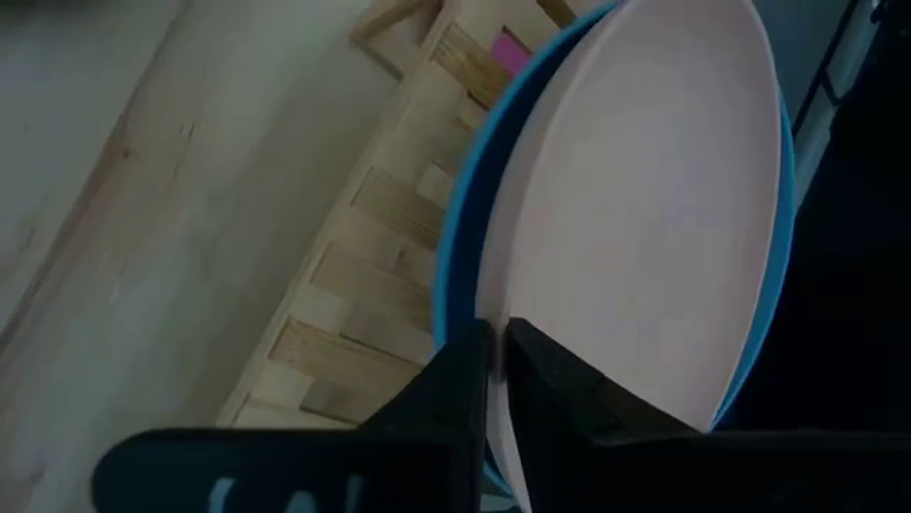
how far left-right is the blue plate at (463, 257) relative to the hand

9 mm to the left.

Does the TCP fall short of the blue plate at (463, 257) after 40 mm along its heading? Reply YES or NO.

NO.

